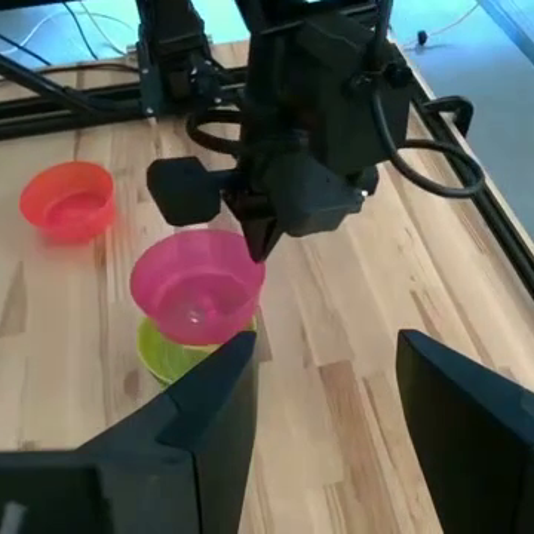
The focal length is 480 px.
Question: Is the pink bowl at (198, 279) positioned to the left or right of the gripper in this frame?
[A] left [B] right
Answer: [A] left

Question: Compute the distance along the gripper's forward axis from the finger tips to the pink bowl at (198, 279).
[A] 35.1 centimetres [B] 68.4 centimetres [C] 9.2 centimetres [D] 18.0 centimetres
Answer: [A] 35.1 centimetres

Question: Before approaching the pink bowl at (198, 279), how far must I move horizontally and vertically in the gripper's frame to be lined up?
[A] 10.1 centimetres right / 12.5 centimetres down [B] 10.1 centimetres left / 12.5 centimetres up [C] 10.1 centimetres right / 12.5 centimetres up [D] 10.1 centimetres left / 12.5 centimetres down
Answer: [D] 10.1 centimetres left / 12.5 centimetres down

